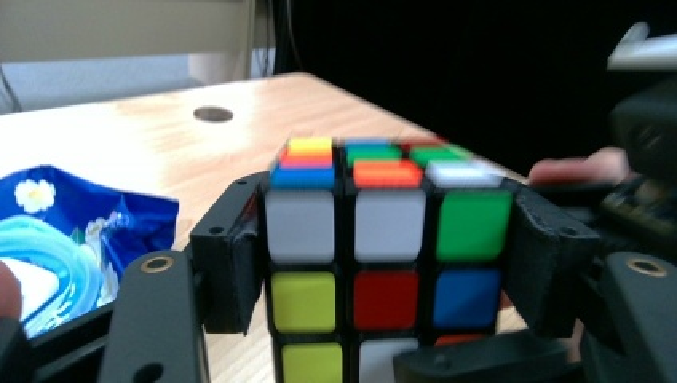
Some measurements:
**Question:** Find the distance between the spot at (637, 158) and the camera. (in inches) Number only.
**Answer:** 5.1

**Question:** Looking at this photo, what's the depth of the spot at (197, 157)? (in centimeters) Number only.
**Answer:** 36.1

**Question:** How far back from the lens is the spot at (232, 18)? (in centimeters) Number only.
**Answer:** 167.5

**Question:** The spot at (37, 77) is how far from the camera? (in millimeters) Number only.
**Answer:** 1479

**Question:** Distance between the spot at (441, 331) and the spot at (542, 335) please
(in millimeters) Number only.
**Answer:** 32

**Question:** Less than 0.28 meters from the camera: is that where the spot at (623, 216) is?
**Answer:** Yes

